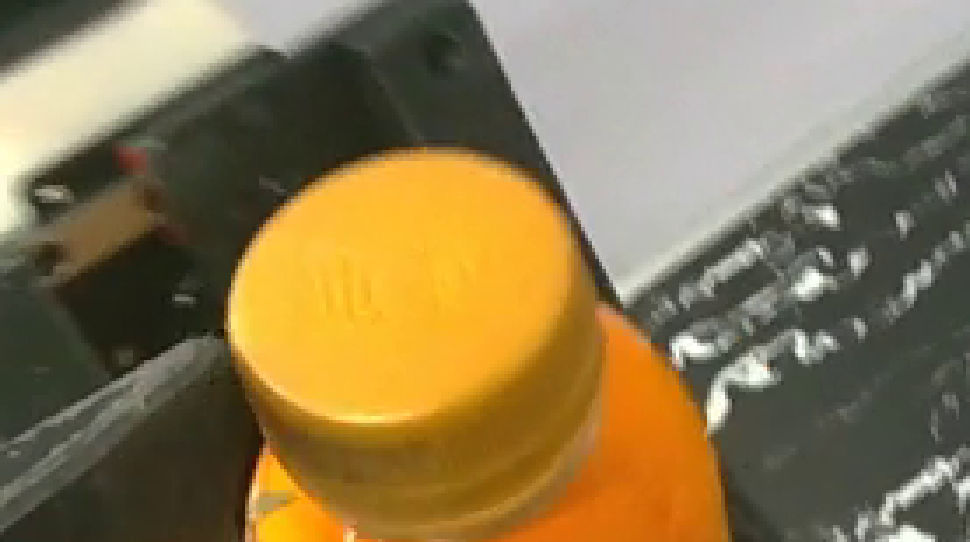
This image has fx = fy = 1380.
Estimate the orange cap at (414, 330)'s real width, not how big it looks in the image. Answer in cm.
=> 3.7
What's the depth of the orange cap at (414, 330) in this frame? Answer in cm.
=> 14.2
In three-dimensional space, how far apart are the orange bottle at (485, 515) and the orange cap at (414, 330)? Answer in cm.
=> 2.4
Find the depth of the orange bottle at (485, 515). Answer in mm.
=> 151
